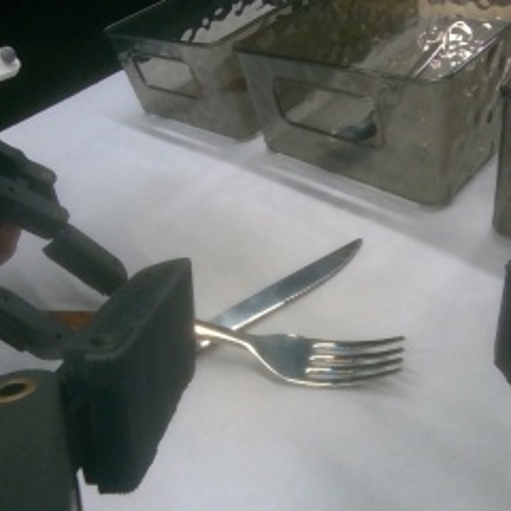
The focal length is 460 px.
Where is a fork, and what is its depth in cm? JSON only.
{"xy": [316, 363], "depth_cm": 20.6}
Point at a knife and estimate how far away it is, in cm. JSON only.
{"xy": [299, 282], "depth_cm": 24.1}
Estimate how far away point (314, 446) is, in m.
0.18
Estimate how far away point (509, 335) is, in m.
0.10
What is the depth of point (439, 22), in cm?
44.3
